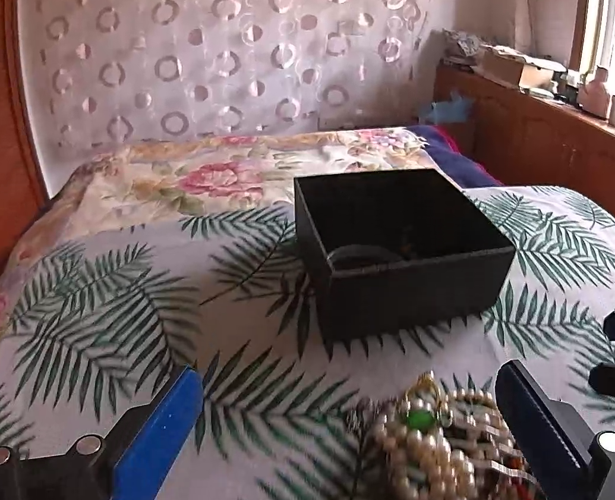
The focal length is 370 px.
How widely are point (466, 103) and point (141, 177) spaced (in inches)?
64.38

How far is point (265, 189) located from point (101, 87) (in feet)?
4.680

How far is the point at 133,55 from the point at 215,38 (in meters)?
0.465

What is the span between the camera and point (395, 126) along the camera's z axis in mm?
2170

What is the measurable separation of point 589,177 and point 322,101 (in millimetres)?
1499

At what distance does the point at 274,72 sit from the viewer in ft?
6.186

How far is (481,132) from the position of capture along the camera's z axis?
1.751 m

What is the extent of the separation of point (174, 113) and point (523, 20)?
2086 mm

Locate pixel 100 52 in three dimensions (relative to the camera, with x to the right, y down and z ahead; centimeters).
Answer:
(-116.1, -107.2, 155.3)

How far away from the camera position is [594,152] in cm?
107.4

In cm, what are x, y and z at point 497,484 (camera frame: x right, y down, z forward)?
(8.8, 11.3, 13.1)

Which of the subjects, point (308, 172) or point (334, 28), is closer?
point (308, 172)

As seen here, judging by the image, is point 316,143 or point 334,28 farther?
point 334,28

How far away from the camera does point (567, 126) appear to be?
1182mm

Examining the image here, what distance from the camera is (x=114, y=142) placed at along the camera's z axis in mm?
1860

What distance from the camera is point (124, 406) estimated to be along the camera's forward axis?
0.186 m

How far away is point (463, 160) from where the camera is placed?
122.3cm

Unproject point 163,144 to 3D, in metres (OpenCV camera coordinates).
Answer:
(-0.570, -0.408, 1.311)

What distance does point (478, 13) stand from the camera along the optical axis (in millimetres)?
1825

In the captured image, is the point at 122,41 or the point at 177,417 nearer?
the point at 177,417

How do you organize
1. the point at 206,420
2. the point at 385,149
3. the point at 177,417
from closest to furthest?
the point at 177,417, the point at 206,420, the point at 385,149

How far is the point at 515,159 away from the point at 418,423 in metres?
1.772

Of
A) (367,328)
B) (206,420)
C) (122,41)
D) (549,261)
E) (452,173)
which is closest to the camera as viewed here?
(206,420)
